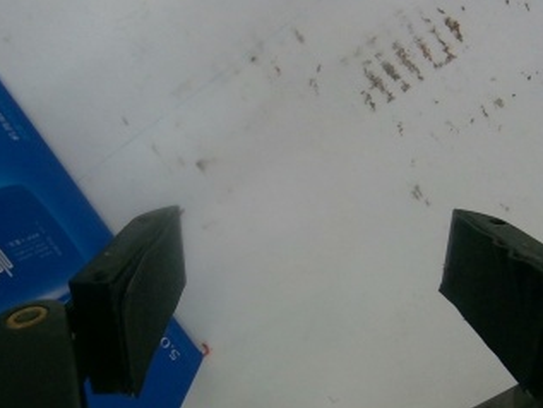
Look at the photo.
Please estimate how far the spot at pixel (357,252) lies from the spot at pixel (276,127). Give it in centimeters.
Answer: 10.1 cm
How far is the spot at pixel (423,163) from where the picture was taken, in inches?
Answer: 9.5 in
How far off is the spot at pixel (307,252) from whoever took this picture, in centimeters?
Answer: 25.7 cm
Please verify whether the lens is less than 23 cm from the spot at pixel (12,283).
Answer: Yep
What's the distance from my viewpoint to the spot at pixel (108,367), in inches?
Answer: 2.7 in
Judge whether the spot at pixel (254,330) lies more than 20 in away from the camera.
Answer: Nope
